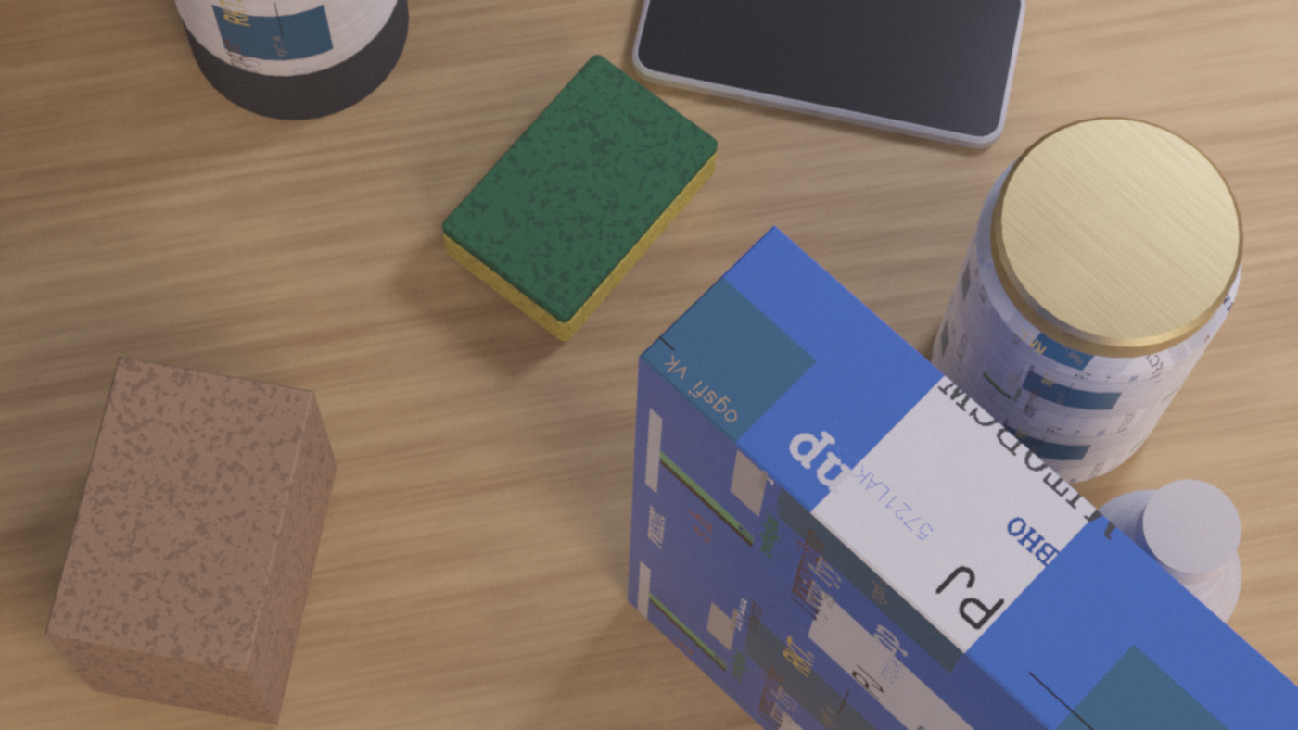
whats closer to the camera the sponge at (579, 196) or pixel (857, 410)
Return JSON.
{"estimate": "pixel (857, 410)"}

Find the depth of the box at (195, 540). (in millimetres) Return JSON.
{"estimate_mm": 862}

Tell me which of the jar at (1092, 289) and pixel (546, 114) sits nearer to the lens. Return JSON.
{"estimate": "jar at (1092, 289)"}

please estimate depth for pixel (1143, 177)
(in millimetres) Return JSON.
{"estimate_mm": 848}

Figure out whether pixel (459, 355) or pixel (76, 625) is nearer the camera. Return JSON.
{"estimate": "pixel (76, 625)"}

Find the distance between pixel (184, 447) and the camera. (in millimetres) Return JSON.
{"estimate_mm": 873}

